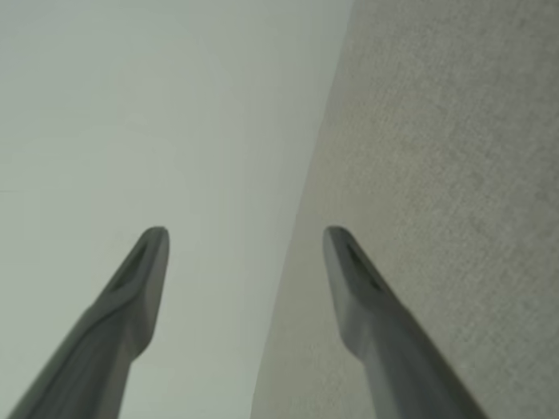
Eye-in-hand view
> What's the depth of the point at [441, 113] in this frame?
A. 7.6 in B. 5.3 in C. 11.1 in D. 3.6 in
A.
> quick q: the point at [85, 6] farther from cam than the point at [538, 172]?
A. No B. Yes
B.
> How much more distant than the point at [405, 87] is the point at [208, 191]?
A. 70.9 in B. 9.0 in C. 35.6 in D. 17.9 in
D.
